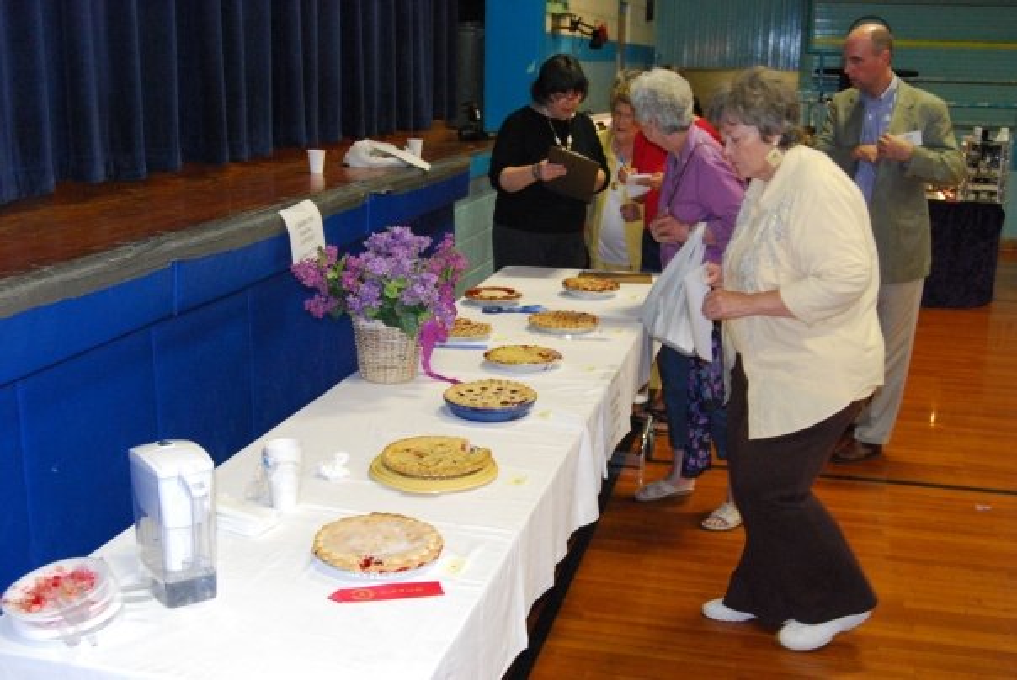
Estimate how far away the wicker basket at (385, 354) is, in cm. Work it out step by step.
Edge pixels: (355, 350), (419, 350)
Real span ≈ 15.0 cm
Span in the image = 419 − 355 = 64 px
Focal length ≈ 1080 px
Depth = focal length × real span / span in the image = 1080 × 15.0 / 64 = 253.1 cm
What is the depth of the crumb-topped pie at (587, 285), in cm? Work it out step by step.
Edge pixels: (562, 282), (619, 285)
Real span ≈ 19.1 cm
Span in the image = √((619 − 562)² + (285 − 282)²) = 57 px
Depth = focal length × real span / span in the image = 1080 × 19.1 / 57 = 361.9 cm
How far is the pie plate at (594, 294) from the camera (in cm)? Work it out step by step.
Edge pixels: (564, 294), (616, 294)
Real span ≈ 17.1 cm
Span in the image = 616 − 564 = 52 px
Depth = focal length × real span / span in the image = 1080 × 17.1 / 52 = 355.2 cm
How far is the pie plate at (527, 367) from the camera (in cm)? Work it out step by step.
Edge pixels: (482, 366), (558, 366)
Real span ≈ 18.9 cm
Span in the image = 558 − 482 = 76 px
Depth = focal length × real span / span in the image = 1080 × 18.9 / 76 = 268.6 cm
